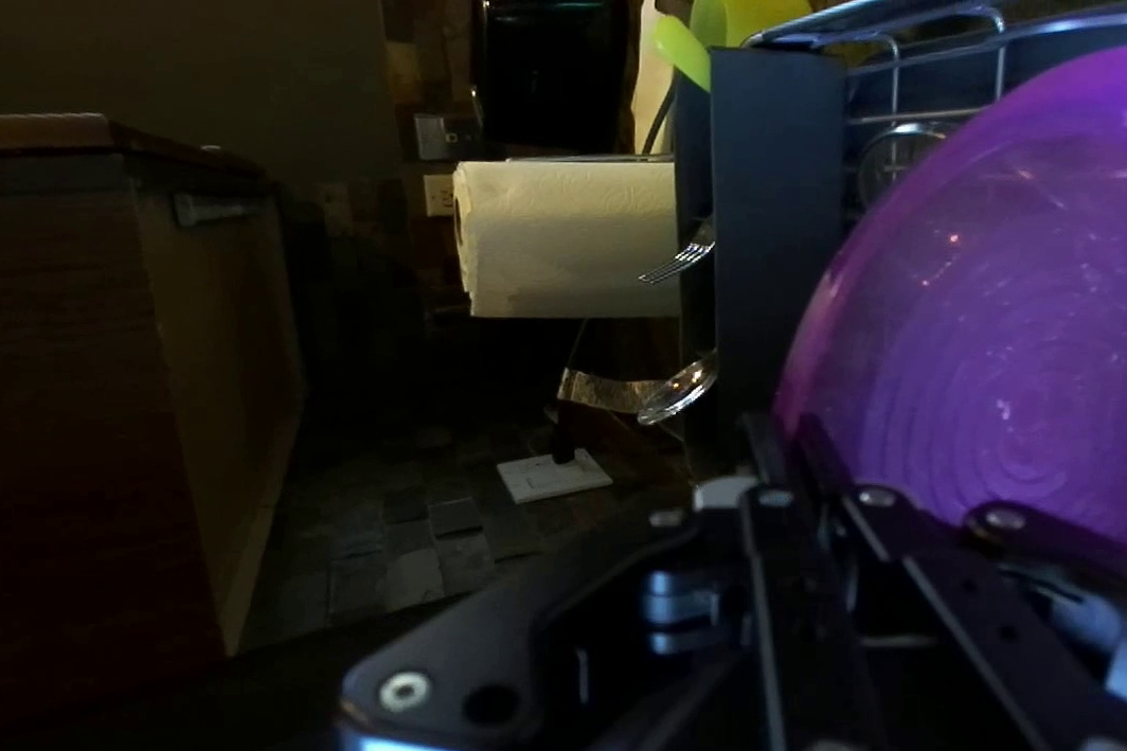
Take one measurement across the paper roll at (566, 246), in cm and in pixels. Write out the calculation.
Actual size ~ 13.5 cm
Opposite edges: (565, 161), (567, 316)
Size in pixels = sqrt((567 - 565)**2 + (316 - 161)**2) = 155 px
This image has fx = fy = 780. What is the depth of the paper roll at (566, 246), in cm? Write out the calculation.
Depth = focal length * actual size / size in pixels = 780 * 13.5 / 155 = 67.9 cm
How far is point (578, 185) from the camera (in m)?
0.66
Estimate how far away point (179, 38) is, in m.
1.30
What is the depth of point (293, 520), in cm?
87.2
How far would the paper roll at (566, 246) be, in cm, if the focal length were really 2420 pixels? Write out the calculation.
Depth = focal length * actual size / size in pixels = 2420 * 13.5 / 155 = 210.8 cm
